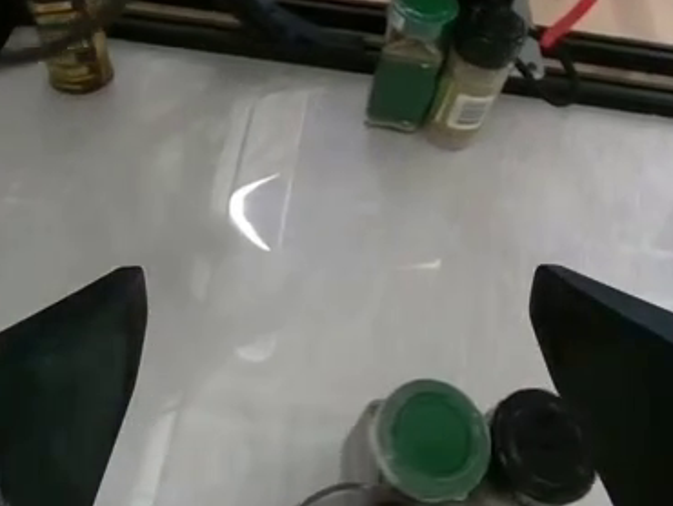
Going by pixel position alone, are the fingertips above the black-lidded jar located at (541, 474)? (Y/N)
Y.
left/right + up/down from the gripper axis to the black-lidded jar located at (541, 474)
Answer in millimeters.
To line the gripper up with the black-lidded jar located at (541, 474) in its own frame, it should move 84 mm right and 124 mm down.
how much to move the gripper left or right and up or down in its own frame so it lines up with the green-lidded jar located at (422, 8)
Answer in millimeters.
Move the gripper 71 mm right and 37 mm up.
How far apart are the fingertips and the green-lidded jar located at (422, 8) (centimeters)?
It's 32.1 cm.
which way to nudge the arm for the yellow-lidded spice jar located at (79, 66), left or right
Left!
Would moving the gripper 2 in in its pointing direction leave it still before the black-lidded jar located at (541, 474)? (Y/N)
Y
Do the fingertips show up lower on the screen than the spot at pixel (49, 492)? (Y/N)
N.
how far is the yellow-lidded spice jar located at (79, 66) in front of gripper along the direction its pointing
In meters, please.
Looks like 0.345 m.
